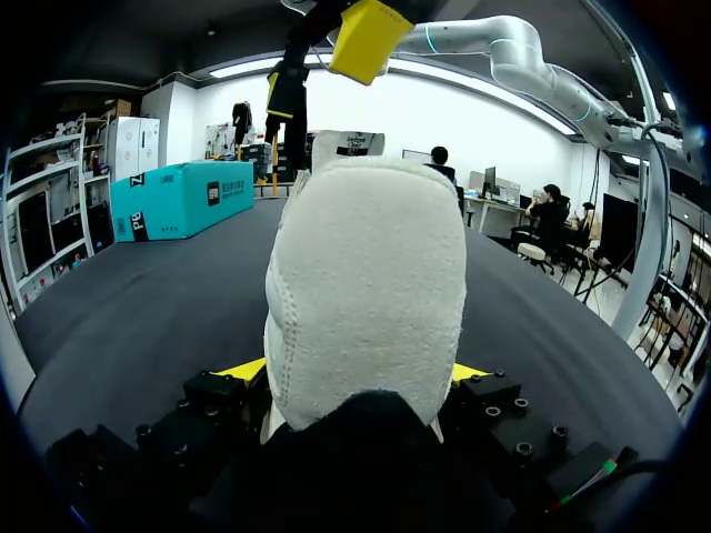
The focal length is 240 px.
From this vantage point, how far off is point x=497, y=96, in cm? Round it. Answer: 226
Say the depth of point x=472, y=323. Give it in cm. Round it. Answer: 19
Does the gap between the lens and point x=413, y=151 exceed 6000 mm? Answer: No.
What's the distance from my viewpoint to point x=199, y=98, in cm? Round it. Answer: 235
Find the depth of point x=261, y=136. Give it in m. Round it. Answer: 2.69
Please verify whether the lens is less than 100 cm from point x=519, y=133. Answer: No.
